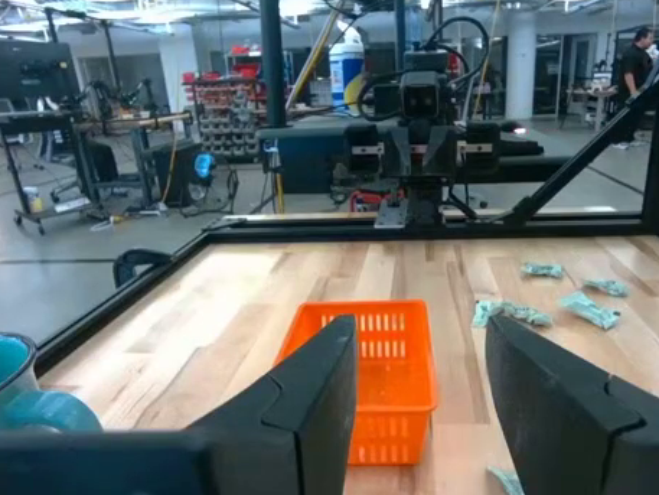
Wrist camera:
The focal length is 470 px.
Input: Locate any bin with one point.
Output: [374, 368]
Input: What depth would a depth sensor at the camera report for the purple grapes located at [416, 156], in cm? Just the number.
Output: Not in frame.
